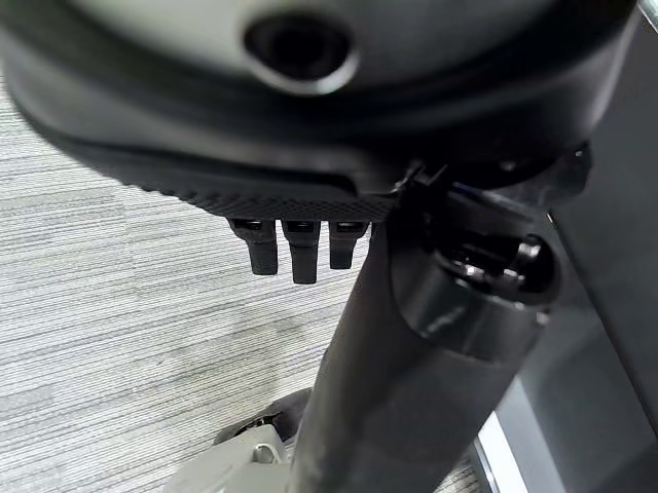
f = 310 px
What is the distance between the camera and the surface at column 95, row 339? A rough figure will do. It's about 524 millimeters away.
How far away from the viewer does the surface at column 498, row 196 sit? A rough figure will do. Approximately 68 millimeters.
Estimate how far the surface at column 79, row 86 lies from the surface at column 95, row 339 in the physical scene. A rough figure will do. My estimate is 632 millimeters.
